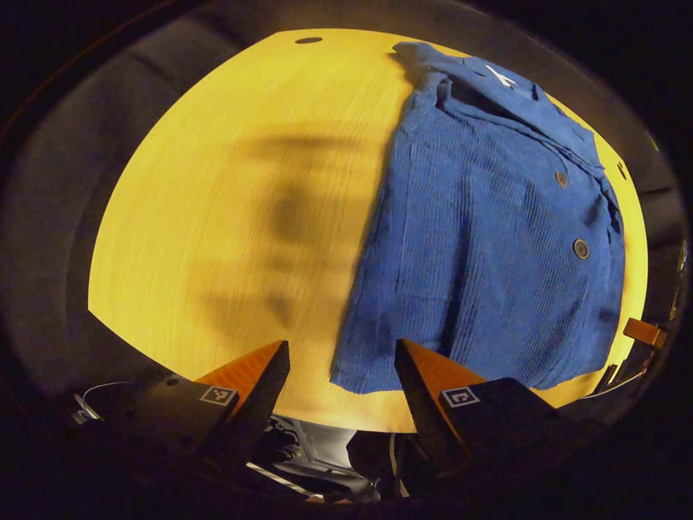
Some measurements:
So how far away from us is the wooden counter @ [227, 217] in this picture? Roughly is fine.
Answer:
~200 mm
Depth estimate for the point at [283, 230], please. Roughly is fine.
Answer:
~192 mm
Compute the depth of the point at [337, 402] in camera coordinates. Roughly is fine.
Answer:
~166 mm
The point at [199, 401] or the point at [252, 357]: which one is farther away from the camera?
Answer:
The point at [252, 357]
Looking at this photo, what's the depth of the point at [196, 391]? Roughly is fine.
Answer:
~67 mm
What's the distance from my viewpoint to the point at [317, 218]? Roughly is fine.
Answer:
~192 mm
